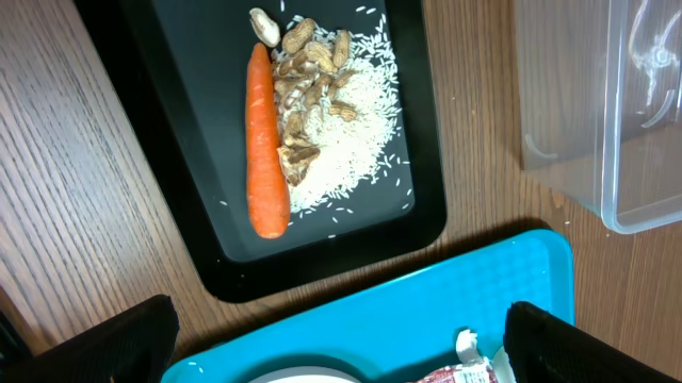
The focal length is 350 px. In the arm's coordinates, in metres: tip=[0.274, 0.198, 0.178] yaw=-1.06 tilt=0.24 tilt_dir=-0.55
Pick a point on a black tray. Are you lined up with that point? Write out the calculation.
Black tray: pixel (174, 44)
Where the gripper would land: (294, 167)
Error right in the picture ≈ -0.073 m
Error up in the picture ≈ 0.080 m
Picture right, in the arm's axes = (cos(yaw), sin(yaw)) = (cos(-1.06), sin(-1.06)) = (0.489, -0.872)
Picture up, in the arm's axes = (-sin(yaw), cos(yaw)) = (0.872, 0.489)
Move = error right × picture right + error up × picture up = -0.073 × (0.489, -0.872) + 0.080 × (0.872, 0.489) = (0.034, 0.103) m
New position = tip + move = (0.274, 0.198) + (0.034, 0.103) = (0.308, 0.301) m
Distance to move = √(0.034² + 0.103²) = 0.108 m
Lined up (within 0.02 m)? 0.108 ≥ 0.02, so no
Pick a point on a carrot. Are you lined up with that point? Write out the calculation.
Carrot: pixel (266, 184)
Where the gripper would land: (294, 167)
Error right in the picture ≈ -0.019 m
Error up in the picture ≈ -0.011 m
Picture right, in the arm's axes = (cos(yaw), sin(yaw)) = (cos(-1.06), sin(-1.06)) = (0.489, -0.872)
Picture up, in the arm's axes = (-sin(yaw), cos(yaw)) = (0.872, 0.489)
Move = error right × picture right + error up × picture up = -0.019 × (0.489, -0.872) + (-0.011) × (0.872, 0.489) = (-0.019, 0.011) m
New position = tip + move = (0.274, 0.198) + (-0.019, 0.011) = (0.255, 0.209) m
Distance to move = √((-0.019)² + 0.011²) = 0.022 m
Lined up (within 0.02 m)? 0.022 ≥ 0.02, so no
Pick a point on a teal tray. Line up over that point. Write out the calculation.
Teal tray: pixel (377, 335)
Where the gripper would land: (294, 167)
Error right in the picture ≈ 0.077 m
Error up in the picture ≈ -0.185 m
Picture right, in the arm's axes = (cos(yaw), sin(yaw)) = (cos(-1.06), sin(-1.06)) = (0.489, -0.872)
Picture up, in the arm's axes = (-sin(yaw), cos(yaw)) = (0.872, 0.489)
Move = error right × picture right + error up × picture up = 0.077 × (0.489, -0.872) + (-0.185) × (0.872, 0.489) = (-0.124, -0.158) m
New position = tip + move = (0.274, 0.198) + (-0.124, -0.158) = (0.150, 0.040) m
Distance to move = √((-0.124)² + (-0.158)²) = 0.201 m
Already lined up (within 0.02 m)? 0.201 ≥ 0.02, so no
